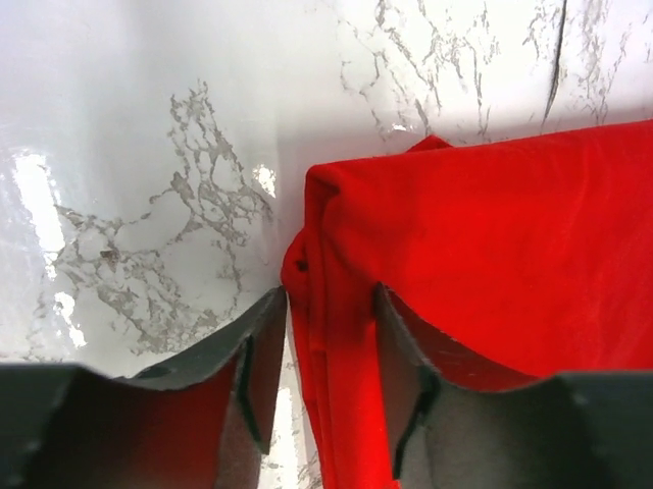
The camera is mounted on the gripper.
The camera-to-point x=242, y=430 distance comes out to 0.080 m.
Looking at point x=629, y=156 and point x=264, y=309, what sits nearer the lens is point x=264, y=309.
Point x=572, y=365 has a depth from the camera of 0.215 m.
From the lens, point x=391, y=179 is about 0.136 m away.
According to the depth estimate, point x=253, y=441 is 0.090 m from the camera.
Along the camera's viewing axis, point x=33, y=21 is 0.096 m out.
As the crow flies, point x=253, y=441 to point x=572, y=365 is 0.195 m.
